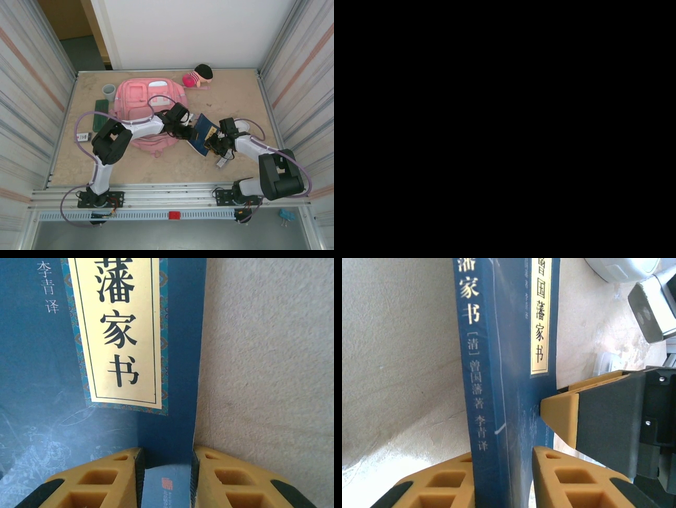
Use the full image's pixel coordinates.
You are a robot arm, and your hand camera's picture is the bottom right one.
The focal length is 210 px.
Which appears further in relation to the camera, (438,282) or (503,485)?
(438,282)

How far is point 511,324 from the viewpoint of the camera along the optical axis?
0.074 metres

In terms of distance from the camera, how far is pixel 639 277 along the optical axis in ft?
0.683

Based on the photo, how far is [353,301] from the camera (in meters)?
0.090

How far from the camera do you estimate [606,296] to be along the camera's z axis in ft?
0.768

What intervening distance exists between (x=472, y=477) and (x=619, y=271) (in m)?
0.233

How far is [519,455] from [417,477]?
39 millimetres

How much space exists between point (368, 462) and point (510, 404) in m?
0.080

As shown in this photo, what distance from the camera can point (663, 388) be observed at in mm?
95

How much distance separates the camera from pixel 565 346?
19.2 centimetres

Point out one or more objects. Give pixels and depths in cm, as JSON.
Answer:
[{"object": "book", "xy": [499, 362], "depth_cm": 6.2}, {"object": "white rounded box", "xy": [619, 266], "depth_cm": 19.6}]

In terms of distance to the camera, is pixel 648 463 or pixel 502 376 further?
pixel 648 463

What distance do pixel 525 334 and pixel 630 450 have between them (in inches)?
2.97

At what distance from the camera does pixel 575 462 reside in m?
0.073

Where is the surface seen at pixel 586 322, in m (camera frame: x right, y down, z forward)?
(0.083, -0.064, 0.212)

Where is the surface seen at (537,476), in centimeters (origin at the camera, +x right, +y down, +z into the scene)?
(1.1, 3.6, 7.8)

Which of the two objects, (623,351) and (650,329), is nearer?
(650,329)

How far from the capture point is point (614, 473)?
0.214ft
